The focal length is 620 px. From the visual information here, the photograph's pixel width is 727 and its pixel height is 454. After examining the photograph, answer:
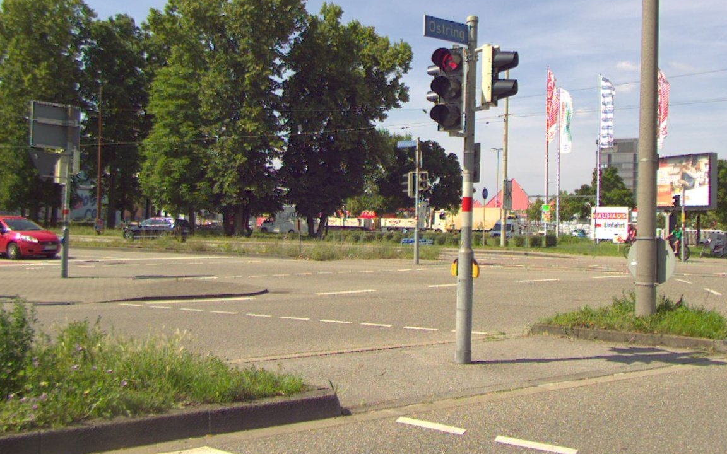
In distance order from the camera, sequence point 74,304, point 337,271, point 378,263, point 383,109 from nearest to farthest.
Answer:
point 74,304
point 337,271
point 378,263
point 383,109

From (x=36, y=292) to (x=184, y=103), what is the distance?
3981cm

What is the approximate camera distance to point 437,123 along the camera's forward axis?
625 centimetres

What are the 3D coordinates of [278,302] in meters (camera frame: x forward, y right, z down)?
(11.05, -1.52, 1.28)

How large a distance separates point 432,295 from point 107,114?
53.7m

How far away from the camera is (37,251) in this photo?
22.7 metres

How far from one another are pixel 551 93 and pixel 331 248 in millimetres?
24840

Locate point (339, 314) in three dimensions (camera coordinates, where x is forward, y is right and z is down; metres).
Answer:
(9.44, -0.37, 1.28)

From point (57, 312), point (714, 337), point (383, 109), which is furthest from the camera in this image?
point (383, 109)

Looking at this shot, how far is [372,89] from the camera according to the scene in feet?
176

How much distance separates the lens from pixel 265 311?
962cm

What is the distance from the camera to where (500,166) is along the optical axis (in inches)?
1418

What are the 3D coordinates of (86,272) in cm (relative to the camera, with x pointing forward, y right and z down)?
(1586, -717, 113)

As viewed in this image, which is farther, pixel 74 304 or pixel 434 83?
pixel 74 304

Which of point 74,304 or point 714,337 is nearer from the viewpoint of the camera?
point 714,337

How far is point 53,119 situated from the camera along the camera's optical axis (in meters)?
15.7

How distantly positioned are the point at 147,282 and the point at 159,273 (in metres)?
2.65

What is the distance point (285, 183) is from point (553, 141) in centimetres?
2122

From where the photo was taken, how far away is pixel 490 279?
1527 cm

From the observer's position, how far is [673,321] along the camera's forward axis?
7674 millimetres

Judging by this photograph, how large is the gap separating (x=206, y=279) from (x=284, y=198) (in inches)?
1581

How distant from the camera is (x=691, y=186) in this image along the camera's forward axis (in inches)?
1316

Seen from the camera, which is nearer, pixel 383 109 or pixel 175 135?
pixel 175 135
